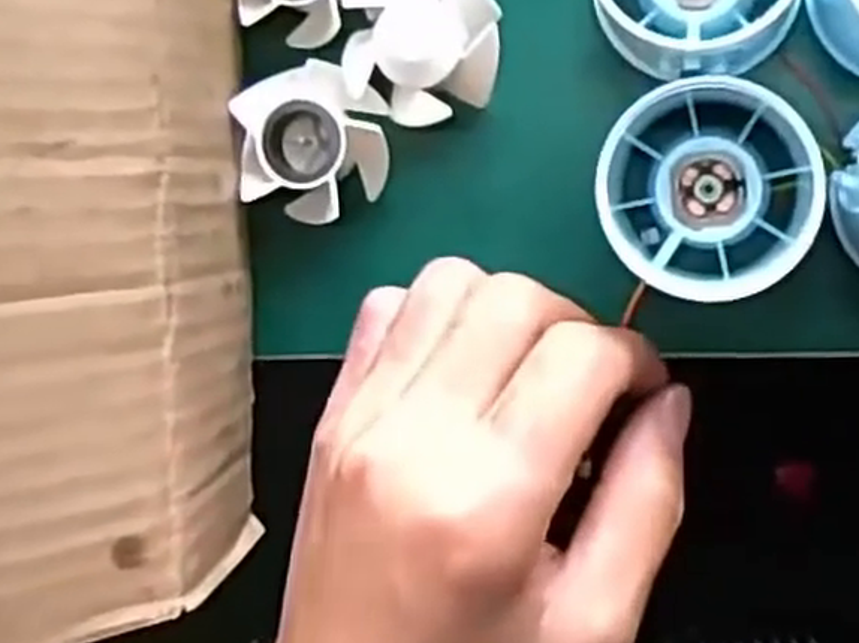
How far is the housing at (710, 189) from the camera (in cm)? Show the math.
Edges: (593, 189), (827, 189)
Physical span ≈ 6.1 cm
Span in pixels = 827 − 593 = 234 px
Focal length ≈ 1100 px
Depth = focal length × physical span ÷ span in pixels = 1100 × 6.1 ÷ 234 = 28.7 cm
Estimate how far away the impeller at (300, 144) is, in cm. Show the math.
Edges: (309, 61), (309, 225)
Physical span ≈ 4.6 cm
Span in pixels = 225 − 61 = 164 px
Depth = focal length × physical span ÷ span in pixels = 1100 × 4.6 ÷ 164 = 30.9 cm
